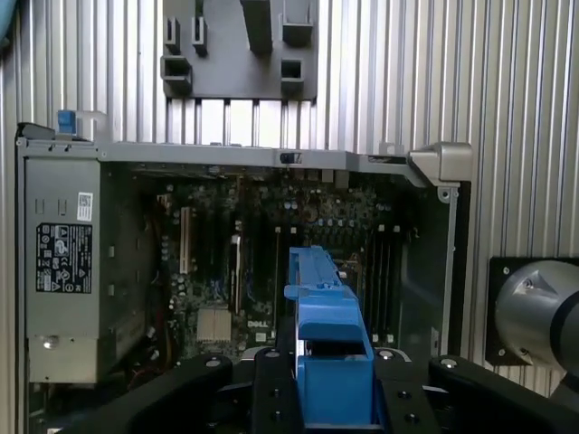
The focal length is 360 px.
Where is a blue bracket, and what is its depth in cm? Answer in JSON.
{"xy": [335, 382], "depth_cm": 10.7}
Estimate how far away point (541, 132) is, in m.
0.503
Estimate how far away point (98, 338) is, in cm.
33.5
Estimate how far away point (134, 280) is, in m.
0.410
